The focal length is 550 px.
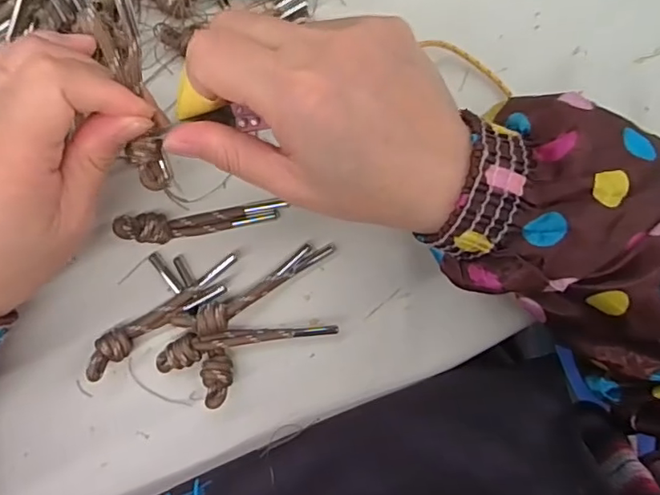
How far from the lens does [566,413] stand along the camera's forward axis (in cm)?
27.0

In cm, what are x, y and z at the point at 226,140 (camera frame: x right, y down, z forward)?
(-4.0, -4.2, 21.5)

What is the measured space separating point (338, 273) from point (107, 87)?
152 mm

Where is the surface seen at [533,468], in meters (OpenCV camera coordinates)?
(0.095, 0.103, 0.255)

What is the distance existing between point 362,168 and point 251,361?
0.487ft

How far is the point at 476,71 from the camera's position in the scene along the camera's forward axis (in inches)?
12.12

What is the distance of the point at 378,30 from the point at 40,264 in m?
0.162

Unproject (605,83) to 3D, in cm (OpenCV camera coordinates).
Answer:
(16.0, -9.6, 31.9)

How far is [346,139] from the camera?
0.193m

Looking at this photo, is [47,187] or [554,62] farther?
[554,62]

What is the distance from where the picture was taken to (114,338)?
0.917ft

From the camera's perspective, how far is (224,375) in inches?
11.20

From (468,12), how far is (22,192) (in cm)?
24.7

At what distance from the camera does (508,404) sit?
283 millimetres

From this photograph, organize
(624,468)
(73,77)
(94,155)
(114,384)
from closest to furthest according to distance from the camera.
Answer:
(73,77) < (94,155) < (624,468) < (114,384)

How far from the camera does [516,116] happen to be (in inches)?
9.64

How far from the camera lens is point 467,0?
0.311 meters

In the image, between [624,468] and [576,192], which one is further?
[624,468]

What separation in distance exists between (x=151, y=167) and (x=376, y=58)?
0.105 meters

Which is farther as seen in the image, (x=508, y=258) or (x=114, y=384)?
(x=114, y=384)

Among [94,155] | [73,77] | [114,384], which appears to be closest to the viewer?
[73,77]

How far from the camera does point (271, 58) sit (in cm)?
18.6

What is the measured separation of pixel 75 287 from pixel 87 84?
0.438 ft
